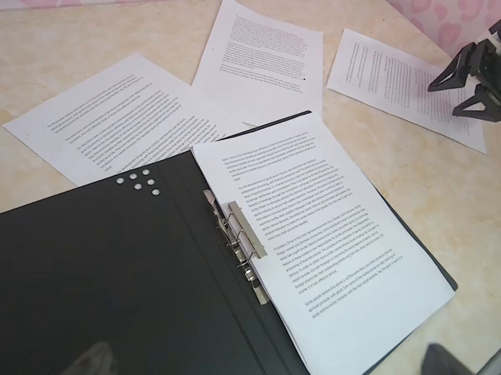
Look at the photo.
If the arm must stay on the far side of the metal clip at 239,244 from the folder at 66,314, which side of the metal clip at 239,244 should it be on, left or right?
right

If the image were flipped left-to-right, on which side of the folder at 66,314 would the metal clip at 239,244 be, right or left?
left

